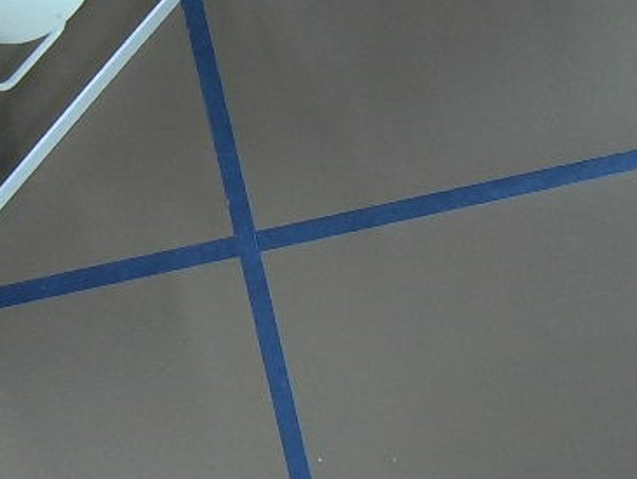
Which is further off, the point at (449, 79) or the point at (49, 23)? the point at (449, 79)
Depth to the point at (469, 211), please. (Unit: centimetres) 38.8 cm
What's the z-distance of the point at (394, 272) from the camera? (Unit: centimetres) 38.7 cm
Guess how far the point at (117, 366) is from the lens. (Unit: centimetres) 38.7 cm
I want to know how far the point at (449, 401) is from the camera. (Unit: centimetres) 38.2 cm
